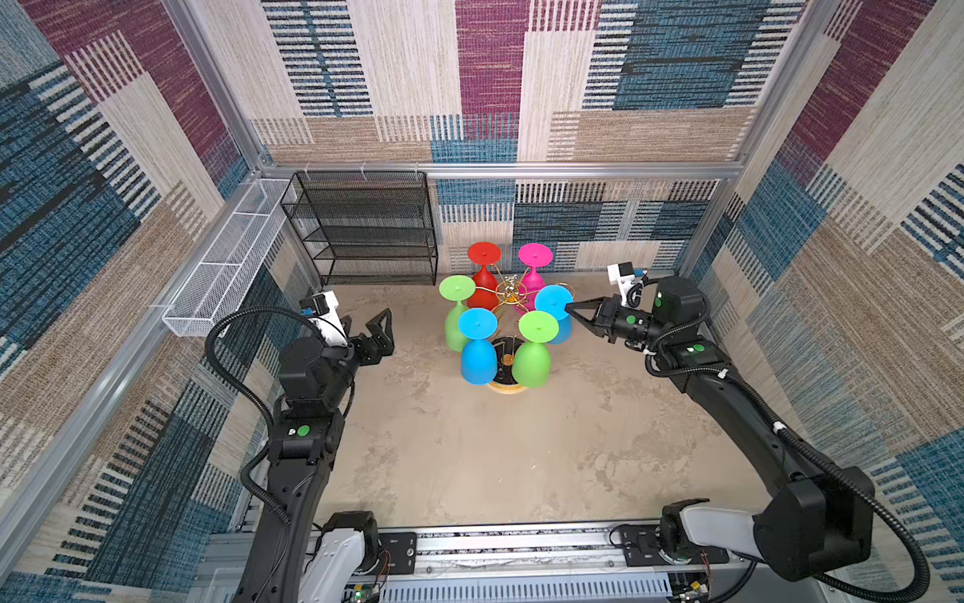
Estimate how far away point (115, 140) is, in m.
0.585
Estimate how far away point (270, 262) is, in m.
1.010
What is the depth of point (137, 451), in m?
0.621
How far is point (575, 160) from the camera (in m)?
0.965
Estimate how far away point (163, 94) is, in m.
0.679
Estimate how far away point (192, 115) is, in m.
0.747
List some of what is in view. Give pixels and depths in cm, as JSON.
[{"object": "black mesh shelf rack", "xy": [368, 228], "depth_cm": 112.4}, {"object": "gold wine glass rack", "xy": [505, 347], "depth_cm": 94.3}]
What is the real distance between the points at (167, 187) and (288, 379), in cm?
48.7
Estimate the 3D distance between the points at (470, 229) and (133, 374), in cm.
81.6
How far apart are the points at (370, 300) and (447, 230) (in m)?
0.321
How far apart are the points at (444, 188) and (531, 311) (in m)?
0.483
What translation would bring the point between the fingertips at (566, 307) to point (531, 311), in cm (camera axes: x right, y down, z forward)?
-6.8, 0.8, -0.1
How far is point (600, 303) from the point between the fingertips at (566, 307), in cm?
6.9
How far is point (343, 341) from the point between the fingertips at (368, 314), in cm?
10.2
